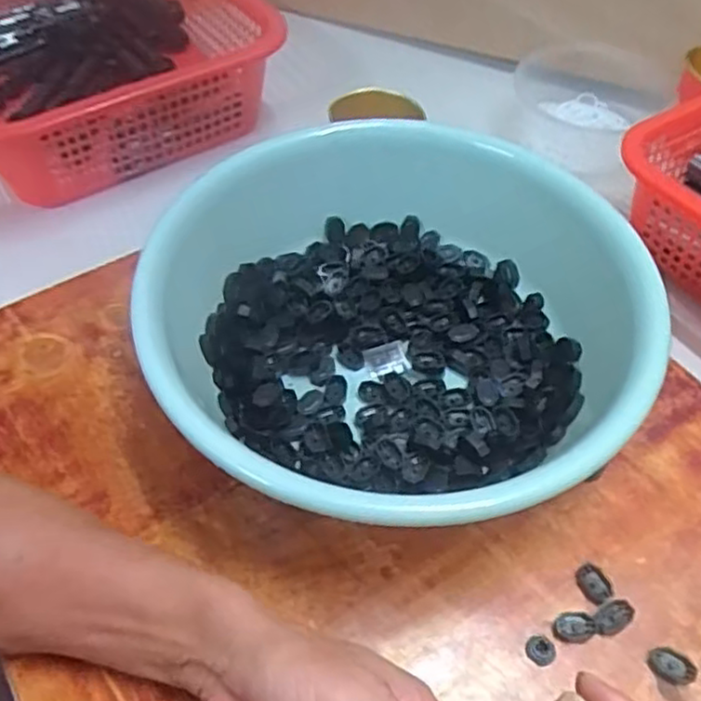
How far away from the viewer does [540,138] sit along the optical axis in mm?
681

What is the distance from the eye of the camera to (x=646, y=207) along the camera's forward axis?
21.23 inches

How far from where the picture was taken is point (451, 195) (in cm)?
52.3

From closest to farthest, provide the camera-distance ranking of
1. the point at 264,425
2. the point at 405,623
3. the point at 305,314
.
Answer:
the point at 405,623 → the point at 264,425 → the point at 305,314

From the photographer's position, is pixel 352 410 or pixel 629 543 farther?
pixel 352 410

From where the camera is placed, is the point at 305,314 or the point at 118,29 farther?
the point at 118,29

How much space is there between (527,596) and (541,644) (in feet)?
0.09

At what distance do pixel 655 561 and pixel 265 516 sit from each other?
23.2cm

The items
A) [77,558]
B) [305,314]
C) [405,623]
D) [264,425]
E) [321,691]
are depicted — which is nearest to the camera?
[321,691]

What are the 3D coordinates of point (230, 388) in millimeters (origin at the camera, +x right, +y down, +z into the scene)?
(-77, 24, 449)

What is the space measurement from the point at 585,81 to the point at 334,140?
1.067 ft

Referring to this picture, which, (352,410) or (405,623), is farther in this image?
(352,410)

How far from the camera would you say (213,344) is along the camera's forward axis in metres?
0.46

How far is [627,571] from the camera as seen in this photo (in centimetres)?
40.7

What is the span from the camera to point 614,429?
13.87 inches

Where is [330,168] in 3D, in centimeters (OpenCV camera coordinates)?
(-1.5, -13.2, 51.0)

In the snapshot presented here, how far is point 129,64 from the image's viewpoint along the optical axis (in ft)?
2.30

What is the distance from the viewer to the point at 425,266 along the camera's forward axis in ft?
1.73

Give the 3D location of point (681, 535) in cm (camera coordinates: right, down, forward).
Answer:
(19.9, 11.1, 42.1)

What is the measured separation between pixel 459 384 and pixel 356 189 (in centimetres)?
16.6

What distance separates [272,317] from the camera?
0.50m

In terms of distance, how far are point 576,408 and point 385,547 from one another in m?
0.14

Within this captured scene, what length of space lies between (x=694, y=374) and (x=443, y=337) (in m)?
0.18
